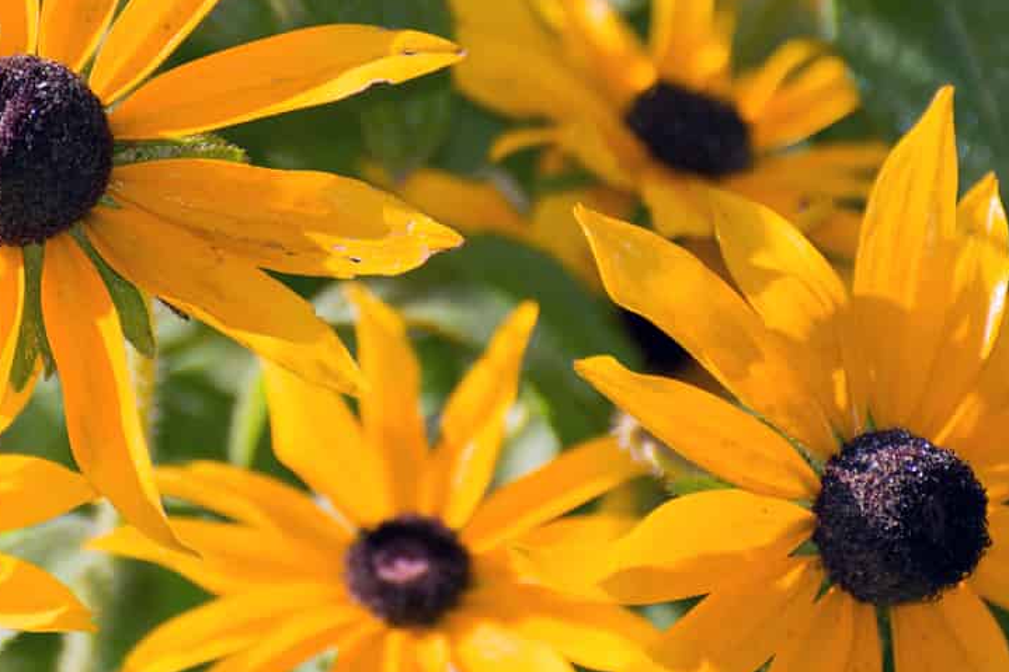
Length of the straight line joining the green leaf at pixel (959,48) and the drooping petal at pixel (277,79)? A rough figure will do. around 9cm
Length of the straight line joining the flower disc florets at pixel (16,150) and the spot at pixel (393,570)? A rough figure will do. around 7cm
Length of the straight line joining the spot at pixel (733,556) and the spot at pixel (18,237)? A rough figure will do. around 7cm
Depth reading at the flower disc florets at pixel (16,150)? A rough figure will do. around 24cm
Ranking the yellow flower at pixel (23,159) and the green leaf at pixel (959,48) by distance from the camera, which comes out farther? the green leaf
camera to the drooping petal at pixel (277,79) distance pls
A rough figure will do. around 25cm
